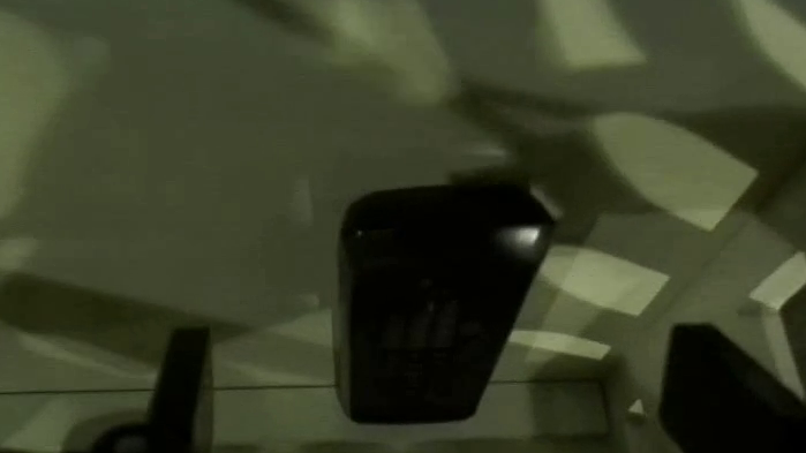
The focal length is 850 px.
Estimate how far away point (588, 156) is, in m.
0.204
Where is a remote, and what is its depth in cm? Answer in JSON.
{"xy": [428, 308], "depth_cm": 23.7}
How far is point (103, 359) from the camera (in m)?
0.319
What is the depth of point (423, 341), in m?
0.259
